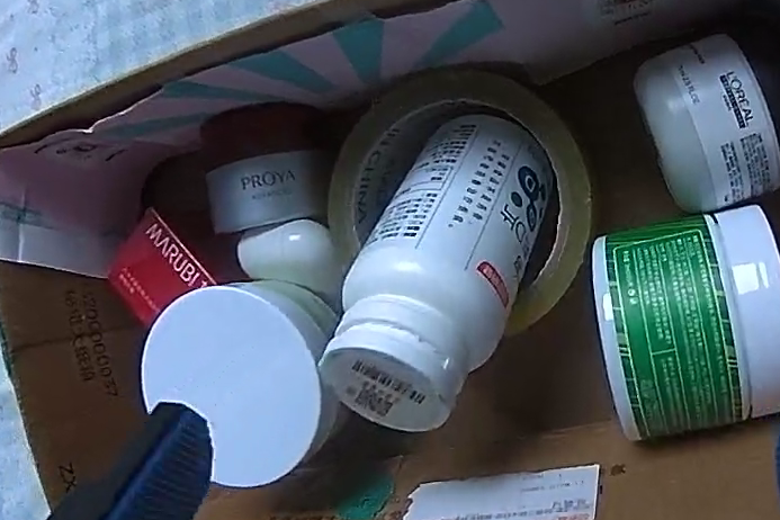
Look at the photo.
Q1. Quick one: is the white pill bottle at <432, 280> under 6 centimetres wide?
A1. yes

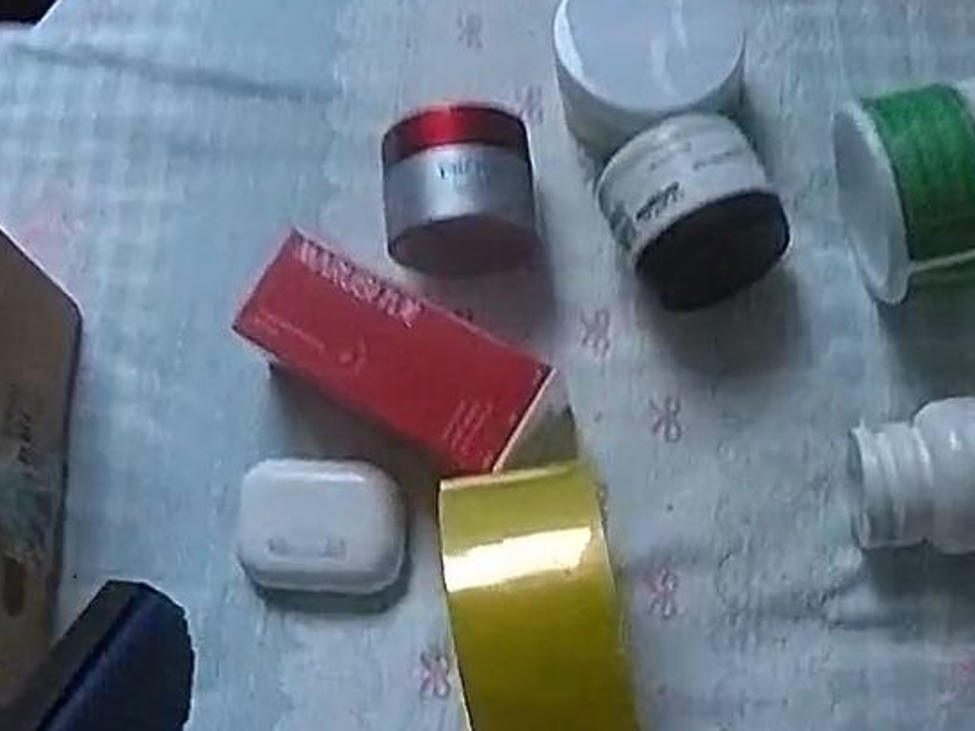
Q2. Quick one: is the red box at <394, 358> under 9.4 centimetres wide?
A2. yes

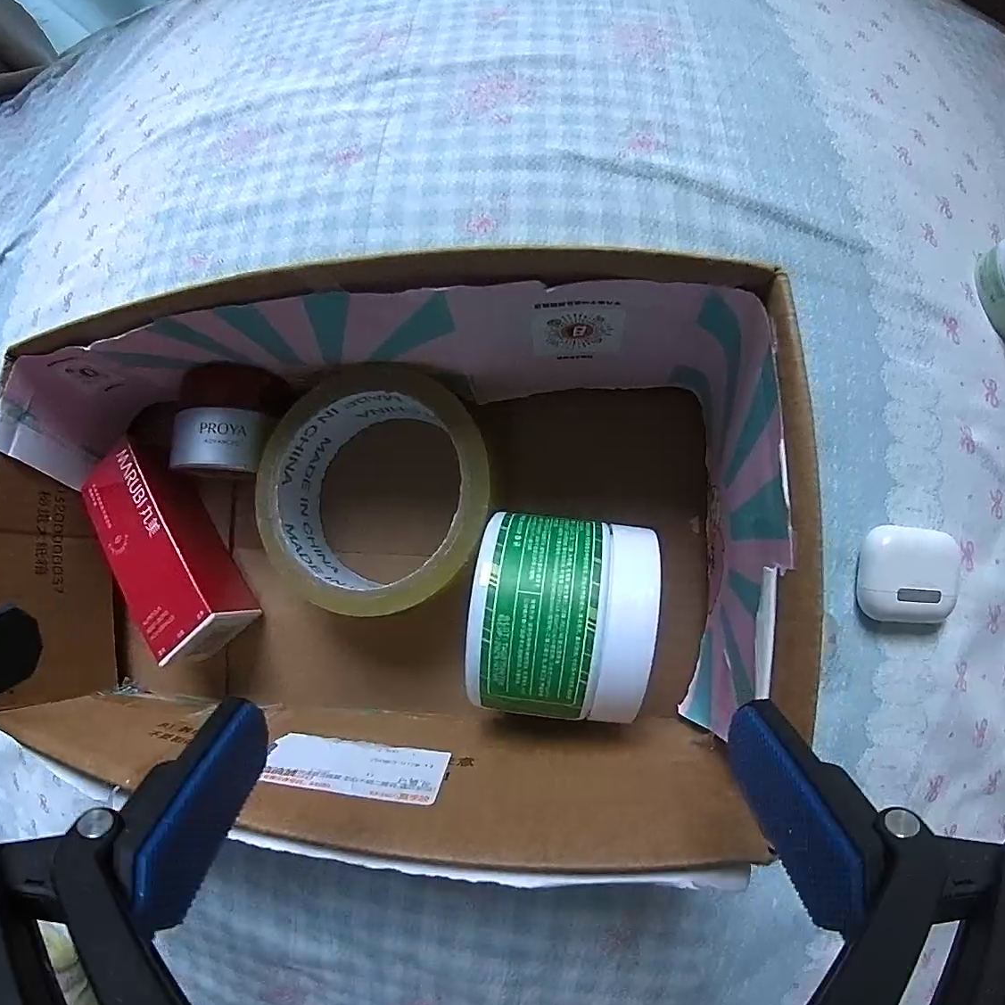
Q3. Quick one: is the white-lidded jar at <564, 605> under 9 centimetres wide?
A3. yes

